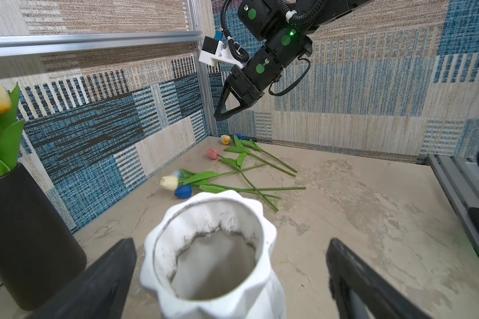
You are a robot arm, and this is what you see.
Q: Picture this frame reflected across its vertical center line. On which side of the black vase at column 34, row 253, right or left, does the white faceted vase at column 207, row 272 land?
A: left
Q: Tallying items from right to left across the image, does the black vase at column 34, row 253 get tallied before the white faceted vase at column 207, row 272?
A: no
